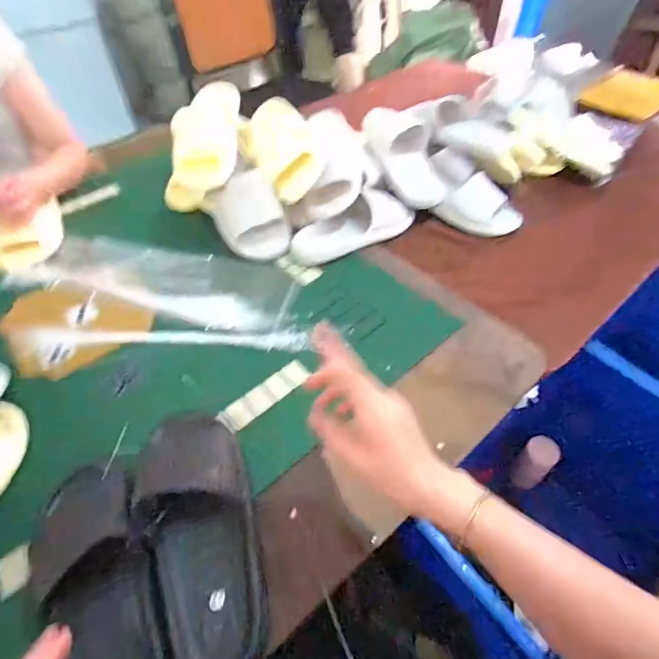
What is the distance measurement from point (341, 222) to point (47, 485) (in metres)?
0.58

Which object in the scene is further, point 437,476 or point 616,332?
point 616,332

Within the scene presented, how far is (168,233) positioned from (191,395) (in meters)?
0.39

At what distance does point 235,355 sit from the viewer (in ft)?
2.02

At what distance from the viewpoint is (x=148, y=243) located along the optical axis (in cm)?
79.2

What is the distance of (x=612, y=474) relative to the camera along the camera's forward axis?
0.83m

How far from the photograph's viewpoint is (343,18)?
1787 millimetres

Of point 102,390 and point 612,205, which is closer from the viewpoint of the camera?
point 102,390

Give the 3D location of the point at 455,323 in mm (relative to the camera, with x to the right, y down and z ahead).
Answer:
(185, -9, 605)

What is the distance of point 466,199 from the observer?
2.735ft

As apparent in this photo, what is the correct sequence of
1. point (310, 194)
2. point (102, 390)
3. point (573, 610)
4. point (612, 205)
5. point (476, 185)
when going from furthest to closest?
point (612, 205) → point (476, 185) → point (310, 194) → point (102, 390) → point (573, 610)

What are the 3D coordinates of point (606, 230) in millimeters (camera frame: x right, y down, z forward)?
(630, -226, 937)

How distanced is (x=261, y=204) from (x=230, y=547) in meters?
0.55

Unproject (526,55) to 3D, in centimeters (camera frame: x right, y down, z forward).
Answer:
(84.7, -117.9, 177.2)

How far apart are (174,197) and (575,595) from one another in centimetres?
88.2

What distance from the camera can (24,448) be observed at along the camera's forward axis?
20.41 inches

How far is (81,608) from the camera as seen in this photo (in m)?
0.37

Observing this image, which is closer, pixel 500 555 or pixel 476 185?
pixel 500 555

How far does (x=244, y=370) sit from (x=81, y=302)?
1.076 feet

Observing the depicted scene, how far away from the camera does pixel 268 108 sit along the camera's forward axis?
0.79 m

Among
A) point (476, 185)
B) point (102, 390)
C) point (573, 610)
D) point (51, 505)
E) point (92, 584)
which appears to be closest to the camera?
point (573, 610)

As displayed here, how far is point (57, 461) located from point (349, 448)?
0.39 meters

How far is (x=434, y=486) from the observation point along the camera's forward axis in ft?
1.07
